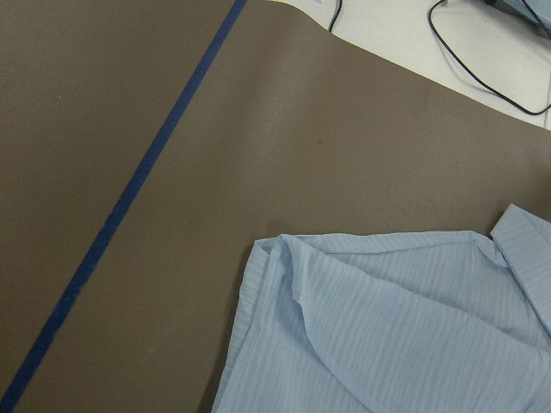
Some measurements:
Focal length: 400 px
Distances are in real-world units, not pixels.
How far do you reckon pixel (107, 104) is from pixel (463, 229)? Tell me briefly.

About 31 centimetres, straight-line.

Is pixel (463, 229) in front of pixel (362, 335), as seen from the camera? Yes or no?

no

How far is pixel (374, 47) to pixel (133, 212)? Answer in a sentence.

They're about 39 centimetres apart.

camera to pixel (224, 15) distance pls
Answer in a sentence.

It's roughly 37 centimetres from the lens.

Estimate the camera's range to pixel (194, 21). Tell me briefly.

Estimated at 36 centimetres.

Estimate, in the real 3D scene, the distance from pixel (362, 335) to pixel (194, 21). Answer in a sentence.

I'd say 31 centimetres.

